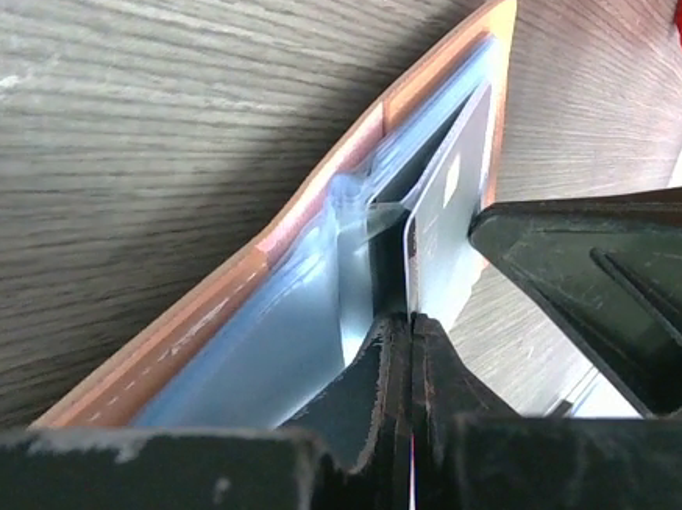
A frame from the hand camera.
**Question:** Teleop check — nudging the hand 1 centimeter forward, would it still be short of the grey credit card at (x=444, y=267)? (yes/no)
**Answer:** Yes.

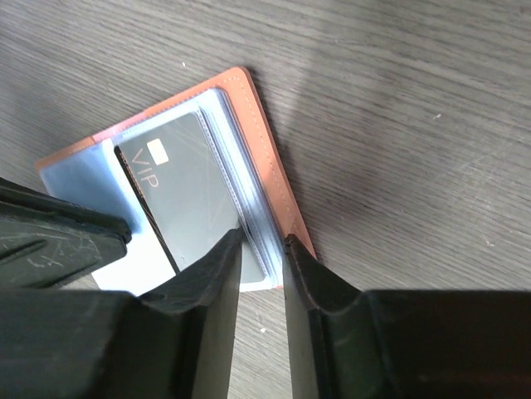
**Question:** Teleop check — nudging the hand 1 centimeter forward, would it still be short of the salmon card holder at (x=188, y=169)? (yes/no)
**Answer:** Yes.

